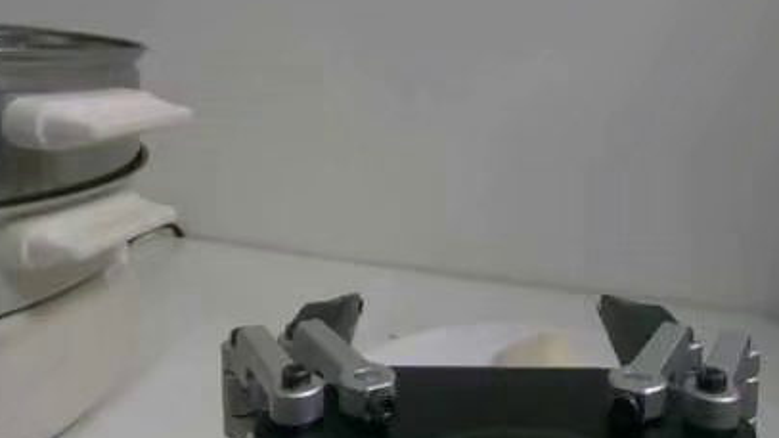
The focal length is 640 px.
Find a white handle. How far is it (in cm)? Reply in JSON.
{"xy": [52, 121], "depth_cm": 28.5}
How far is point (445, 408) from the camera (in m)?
0.148
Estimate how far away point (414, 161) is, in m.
0.641
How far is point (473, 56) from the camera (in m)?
0.613
